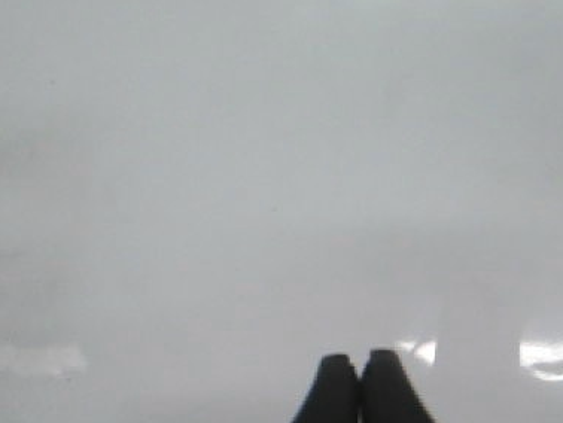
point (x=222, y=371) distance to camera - 29 centimetres
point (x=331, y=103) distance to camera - 29 centimetres
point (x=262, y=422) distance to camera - 28 centimetres
